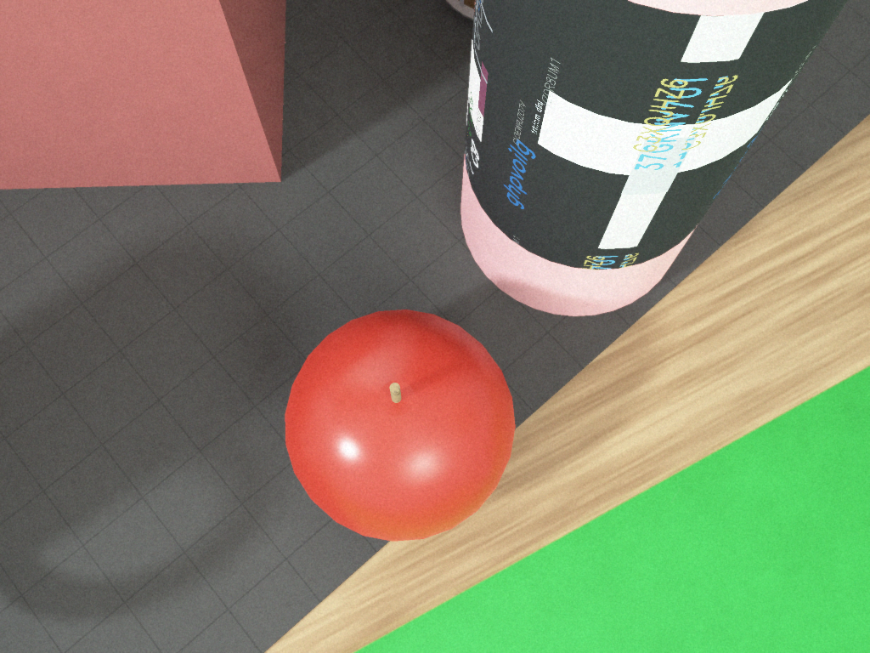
depth of pixel column 688, row 154
(in cm) Answer in a sentence.

The camera is 19.0 cm from pixel column 688, row 154.

Judging by depth only, is pixel column 370, row 351 nearer to the viewer than pixel column 807, row 479? Write 1 for yes and 0 for no.

1

Please tell me the depth of pixel column 838, row 252 as seen from the camera. (in cm) Tell me briefly.

29.7 cm, roughly.

Need depth of pixel column 297, row 386 from the camera. (in cm) Tell me briefly.

23.3 cm from the camera.

Quick one: depth of pixel column 144, row 422, in cm? Answer in a sentence.

I'd estimate 27.6 cm.

Between pixel column 297, row 386 and pixel column 491, row 55, what's the distance, in cm? Tell me briefly.

9.9 cm

